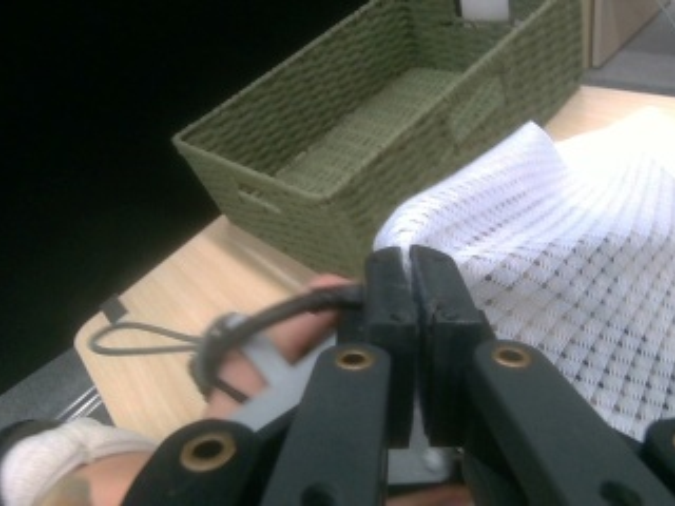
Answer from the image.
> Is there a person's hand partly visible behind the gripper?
Yes, part of a person's hand is visible behind the gripper.
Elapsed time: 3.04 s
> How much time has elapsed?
The elapsed time is 3.04 s.
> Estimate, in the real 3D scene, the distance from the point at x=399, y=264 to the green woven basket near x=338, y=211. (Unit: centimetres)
24.2 cm
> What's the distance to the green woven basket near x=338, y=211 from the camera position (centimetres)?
34.4 cm
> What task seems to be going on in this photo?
A gripper seems to be picking up or moving a piece of cloth on a table.
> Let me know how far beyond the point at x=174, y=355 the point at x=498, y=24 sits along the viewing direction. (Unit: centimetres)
10.5 cm
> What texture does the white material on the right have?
It has an open, mesh-like texture with rows of small holes.
